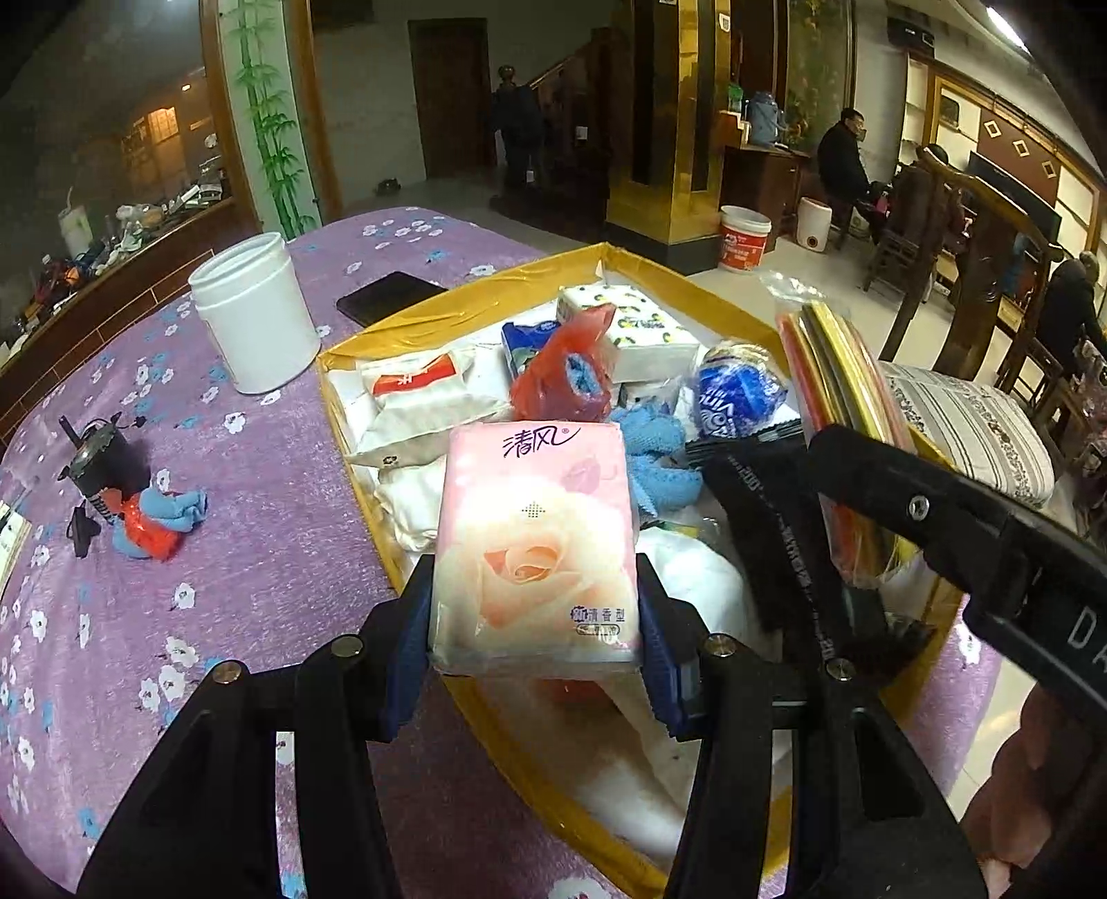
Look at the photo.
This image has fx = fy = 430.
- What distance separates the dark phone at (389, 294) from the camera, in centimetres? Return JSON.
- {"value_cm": 34.8}
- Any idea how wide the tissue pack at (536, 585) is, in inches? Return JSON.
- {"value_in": 1.9}
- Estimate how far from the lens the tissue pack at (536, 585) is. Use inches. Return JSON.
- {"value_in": 3.8}
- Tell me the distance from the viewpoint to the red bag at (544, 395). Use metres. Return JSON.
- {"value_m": 0.154}
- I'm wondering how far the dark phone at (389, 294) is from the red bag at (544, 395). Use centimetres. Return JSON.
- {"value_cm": 26.4}
